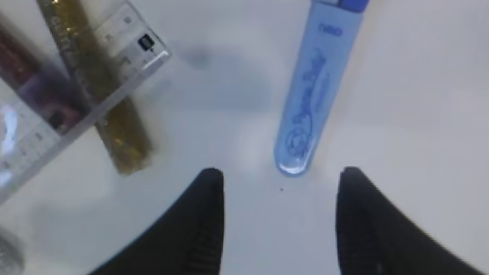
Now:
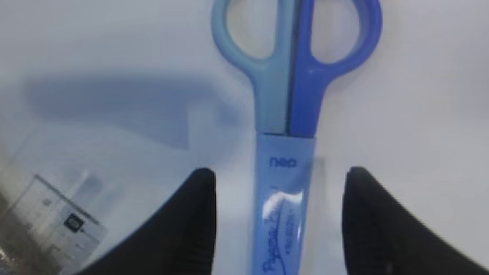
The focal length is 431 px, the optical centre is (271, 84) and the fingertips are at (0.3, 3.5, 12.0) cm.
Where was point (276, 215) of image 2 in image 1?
[314, 75]
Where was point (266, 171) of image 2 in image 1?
[313, 34]
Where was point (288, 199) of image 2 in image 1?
[327, 63]
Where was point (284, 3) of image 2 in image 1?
out of view
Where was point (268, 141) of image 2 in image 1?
[320, 9]
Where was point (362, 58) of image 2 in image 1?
out of view
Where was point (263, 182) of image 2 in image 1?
[309, 43]
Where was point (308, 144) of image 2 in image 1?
[356, 18]
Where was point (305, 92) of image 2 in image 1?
out of view
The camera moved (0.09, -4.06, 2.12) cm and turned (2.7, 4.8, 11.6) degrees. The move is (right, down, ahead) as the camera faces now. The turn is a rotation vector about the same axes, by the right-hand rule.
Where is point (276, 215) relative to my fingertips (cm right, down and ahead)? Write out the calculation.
In image 1: (314, 75)
Lens distortion: small
With the camera's turn undone = (314, 75) rotated by (-2.7, -4.8, -11.6) degrees = (277, 90)
Shift in y = 90 - 215 = -125 px
Pixels from centre = 90 - 84 = 6 px
Depth = (focal length * move down - pixels from centre * move ahead) / shift = (431 * (-4.06) - 6 * 2.12) / (-125) = (-1749.86 - 12.72) / (-125) = -1762.58 / (-125) = 14.1 cm
Right of the camera = (x - centre x) * depth / focal length = (276 - 271) * 14.1 / 431 = 0.2 cm
Down from the camera = (y - centre y) * depth / focal length = (215 - 84) * 14.1 / 431 = 4.3 cm
Offset = (right, down, depth) - fingertips = (0.2, 4.3, 14.1) - (0.3, 3.5, 12.0) = (-0.1, 0.8, 2.1) cm
Would the fingertips close on that exact spot? no
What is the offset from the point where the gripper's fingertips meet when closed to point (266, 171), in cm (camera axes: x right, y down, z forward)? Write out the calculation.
In image 1: (313, 34)
Lens distortion: small
With the camera's turn undone = (313, 34) rotated by (-2.7, -4.8, -11.6) degrees = (268, 51)
Shift in y = 51 - 171 = -120 px
Pixels from centre = 51 - 84 = -33 px
Depth = (focal length * move down - pixels from centre * move ahead) / shift = (431 * (-4.06) - (-33) * 2.12) / (-120) = (-1749.86 - (-69.96)) / (-120) = -1679.9 / (-120) = 14.0 cm
Right of the camera = (x - centre x) * depth / focal length = (266 - 271) * 14.0 / 431 = -0.2 cm
Down from the camera = (y - centre y) * depth / focal length = (171 - 84) * 14.0 / 431 = 2.8 cm
Offset = (right, down, depth) - fingertips = (-0.2, 2.8, 14.0) - (0.3, 3.5, 12.0) = (-0.5, -0.7, 2.0) cm
Would the fingertips close on that exact spot? no
